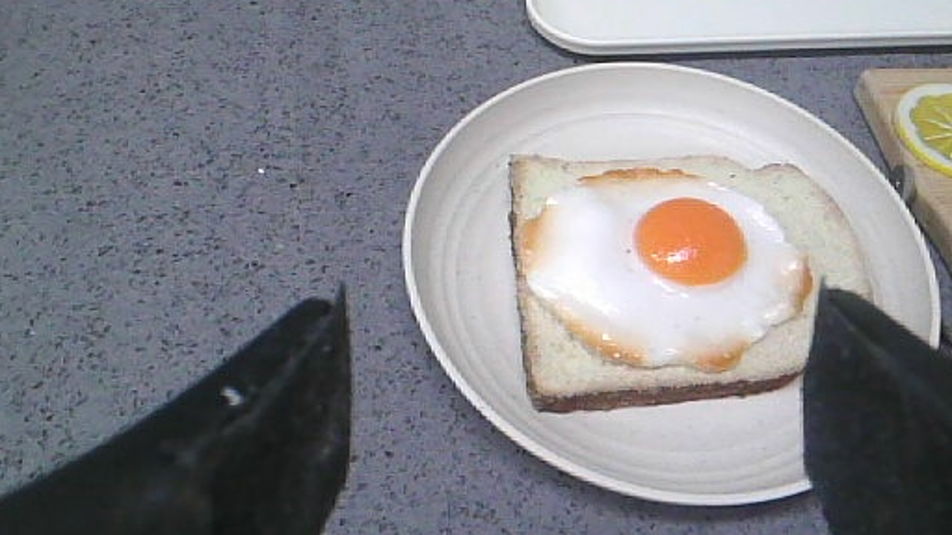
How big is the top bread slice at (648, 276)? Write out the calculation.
True size ≈ 13.3 cm
Opposite edges: (518, 284), (863, 265)
Apparent size = √((863 - 518)² + (284 - 265)²) = 346 px
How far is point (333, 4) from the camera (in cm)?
45.6
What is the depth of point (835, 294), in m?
0.105
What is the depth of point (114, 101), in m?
0.395
